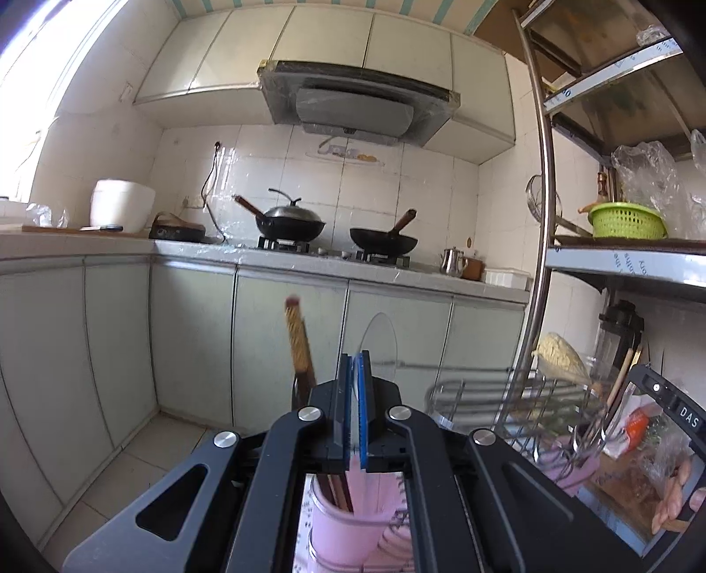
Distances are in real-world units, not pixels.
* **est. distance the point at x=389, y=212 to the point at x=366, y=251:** 0.415m
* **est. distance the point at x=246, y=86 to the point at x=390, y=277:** 1.113m
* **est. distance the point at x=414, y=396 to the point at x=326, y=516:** 0.956m
